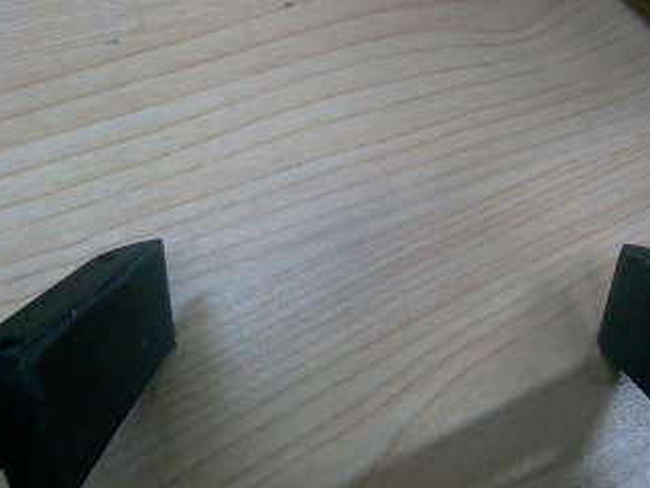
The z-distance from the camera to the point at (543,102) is 12.3 centimetres.
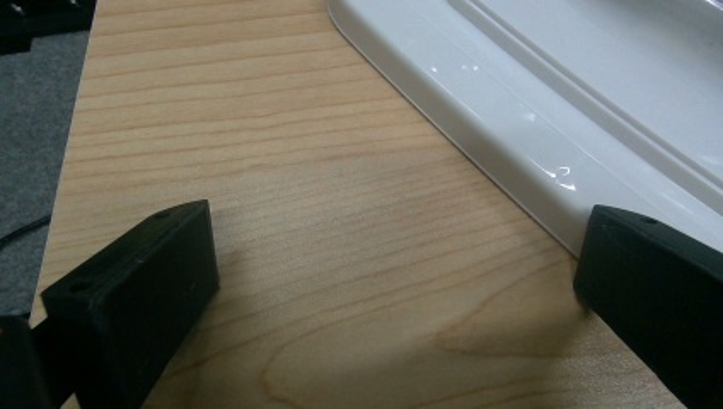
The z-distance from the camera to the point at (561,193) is 9.0 centimetres.
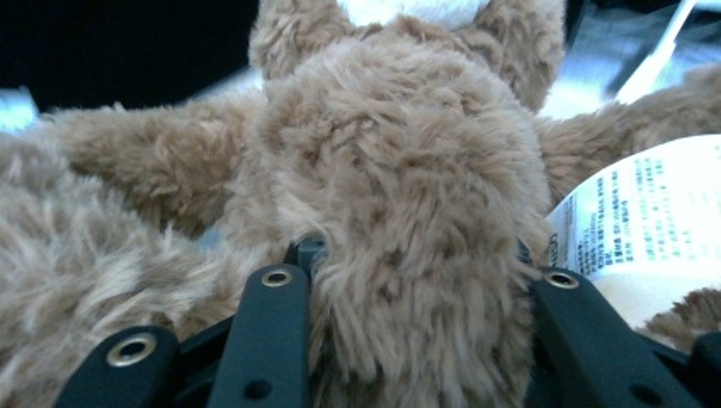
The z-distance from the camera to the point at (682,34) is 146.1 centimetres.
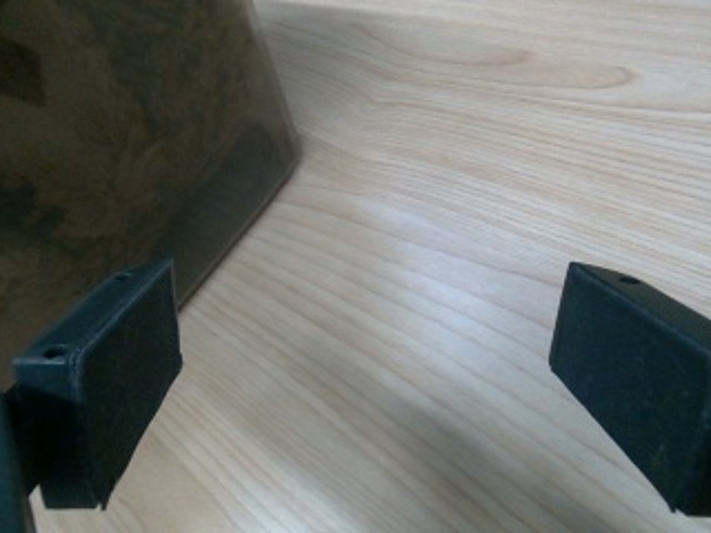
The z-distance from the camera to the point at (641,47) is 20.1 centimetres.
